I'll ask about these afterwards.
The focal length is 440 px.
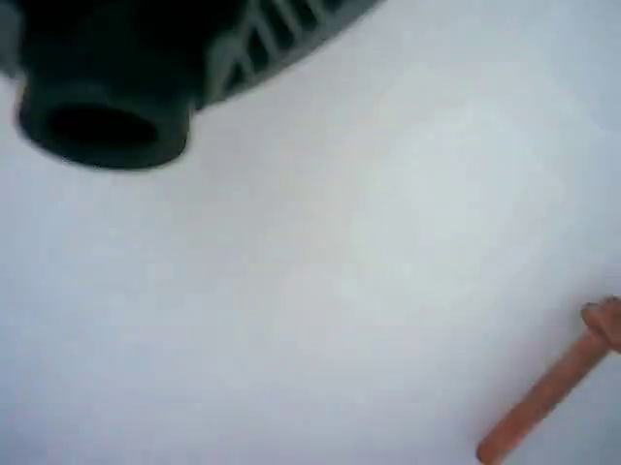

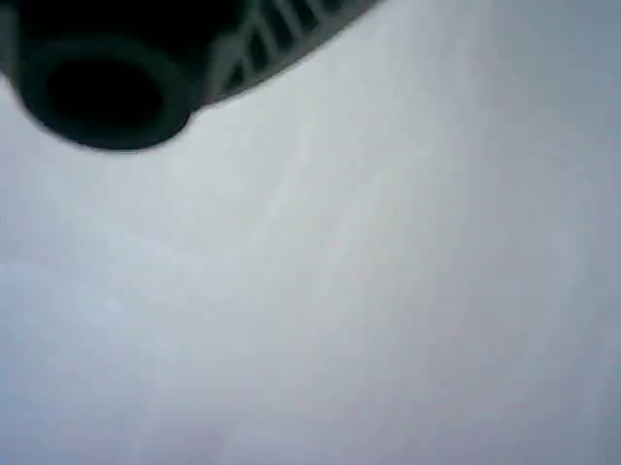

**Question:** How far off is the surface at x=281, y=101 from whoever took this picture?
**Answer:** ~0.216 m

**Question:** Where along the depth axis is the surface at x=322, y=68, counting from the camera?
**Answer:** ~0.214 m

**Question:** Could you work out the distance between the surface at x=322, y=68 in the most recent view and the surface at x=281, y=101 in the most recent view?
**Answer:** ~0.026 m

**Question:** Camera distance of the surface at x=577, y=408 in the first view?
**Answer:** ~0.233 m

